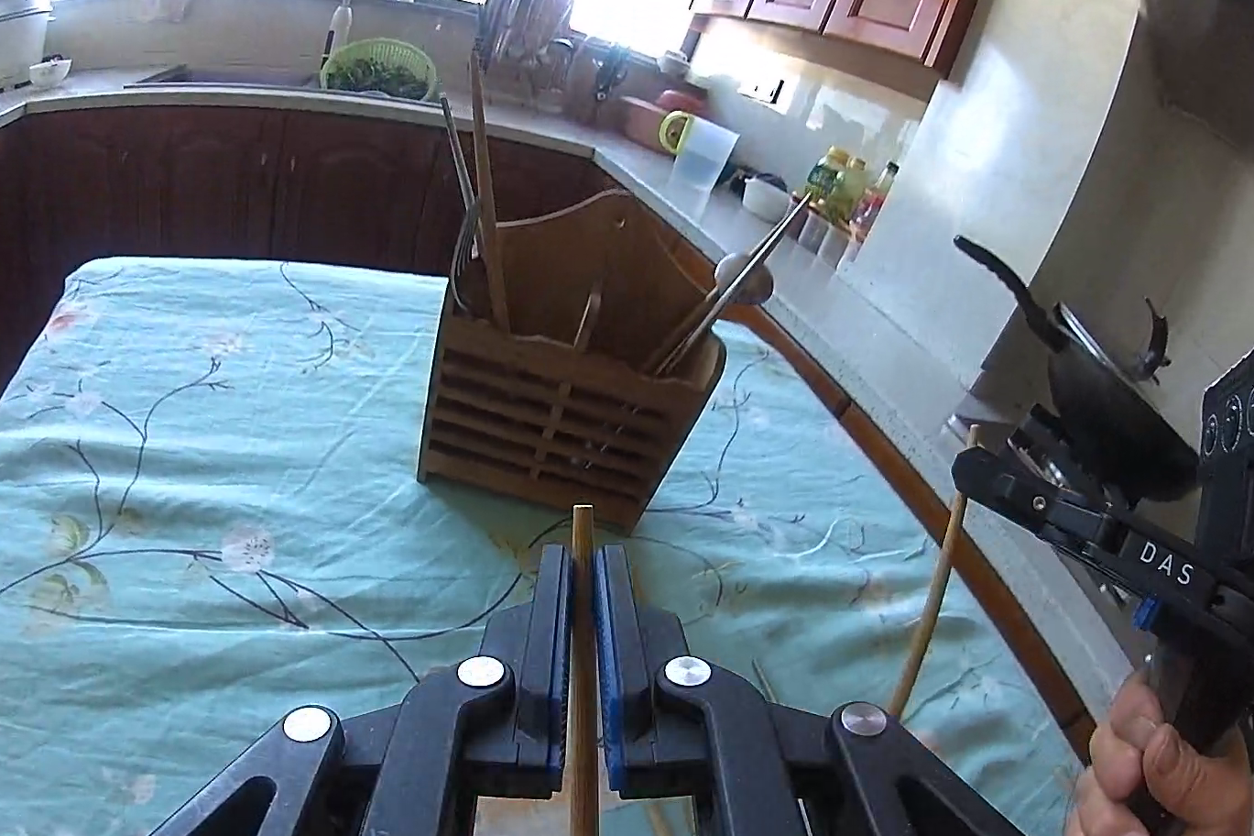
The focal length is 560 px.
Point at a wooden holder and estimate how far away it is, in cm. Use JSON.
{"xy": [530, 417], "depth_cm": 30.5}
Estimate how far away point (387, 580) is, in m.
0.27
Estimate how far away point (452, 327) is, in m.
0.28
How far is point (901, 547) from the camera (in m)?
0.44
